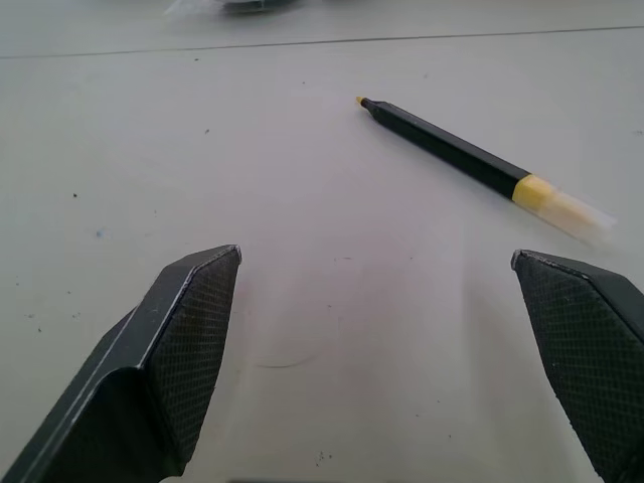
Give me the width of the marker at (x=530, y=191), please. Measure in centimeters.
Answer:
1.2 cm.
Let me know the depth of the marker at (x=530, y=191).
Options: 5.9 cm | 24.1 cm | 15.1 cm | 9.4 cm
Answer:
15.1 cm
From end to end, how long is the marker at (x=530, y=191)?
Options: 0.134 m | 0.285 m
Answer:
0.134 m
